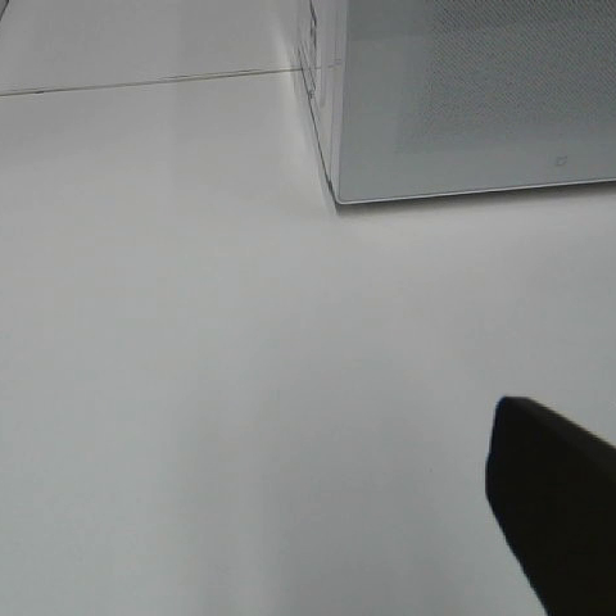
**What distance is the microwave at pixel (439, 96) from the robot's fingertips?**
roughly 15.4 in

